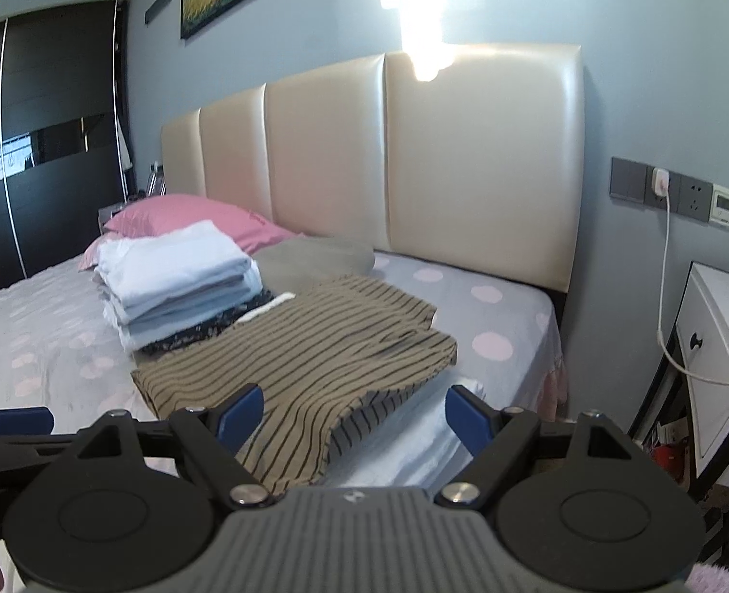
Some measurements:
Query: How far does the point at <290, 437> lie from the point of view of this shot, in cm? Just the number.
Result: 26.8
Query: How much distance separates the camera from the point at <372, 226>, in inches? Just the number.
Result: 37.8
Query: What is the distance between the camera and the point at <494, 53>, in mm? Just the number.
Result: 593
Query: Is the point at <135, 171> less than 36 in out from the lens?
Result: no
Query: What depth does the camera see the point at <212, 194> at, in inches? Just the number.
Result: 54.6
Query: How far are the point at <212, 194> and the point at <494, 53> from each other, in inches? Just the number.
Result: 47.8
